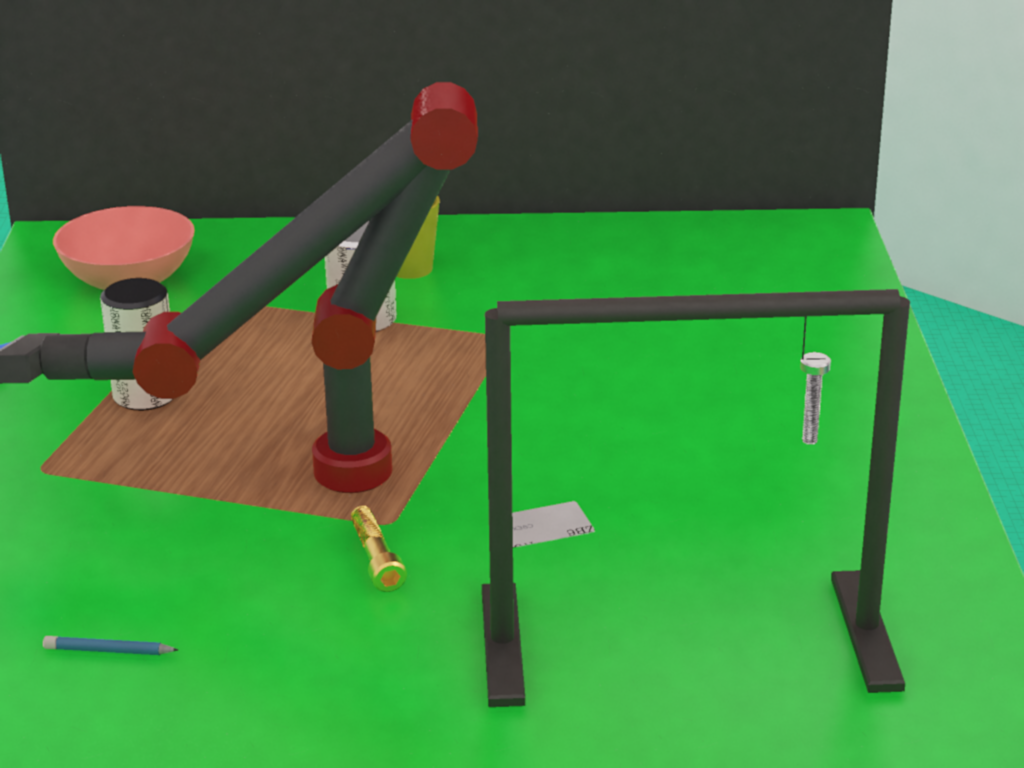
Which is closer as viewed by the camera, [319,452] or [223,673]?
[223,673]

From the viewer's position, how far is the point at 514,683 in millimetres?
1600

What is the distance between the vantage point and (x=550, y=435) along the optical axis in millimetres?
1965

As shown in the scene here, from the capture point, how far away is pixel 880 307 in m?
1.510

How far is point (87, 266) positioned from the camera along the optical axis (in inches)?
86.46

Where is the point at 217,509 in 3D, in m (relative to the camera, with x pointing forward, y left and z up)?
(1.854, 0.275, -0.117)

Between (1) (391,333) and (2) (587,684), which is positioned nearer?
(2) (587,684)

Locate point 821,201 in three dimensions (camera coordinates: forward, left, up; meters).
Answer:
(2.452, -0.382, 0.225)

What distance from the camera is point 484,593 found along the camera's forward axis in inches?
67.33

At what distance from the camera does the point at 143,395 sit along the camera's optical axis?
2002mm

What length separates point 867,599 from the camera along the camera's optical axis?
1644mm

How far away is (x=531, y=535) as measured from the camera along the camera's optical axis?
5.933ft

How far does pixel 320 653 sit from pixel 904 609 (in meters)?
0.500

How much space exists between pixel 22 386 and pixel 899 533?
90.9cm

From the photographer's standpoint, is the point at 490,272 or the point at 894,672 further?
the point at 490,272

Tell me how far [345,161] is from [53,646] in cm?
91.9

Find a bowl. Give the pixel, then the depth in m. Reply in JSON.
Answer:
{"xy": [124, 244], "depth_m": 2.323}

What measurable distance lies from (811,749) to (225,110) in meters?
1.188

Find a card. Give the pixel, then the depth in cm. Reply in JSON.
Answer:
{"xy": [549, 524], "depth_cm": 182.4}
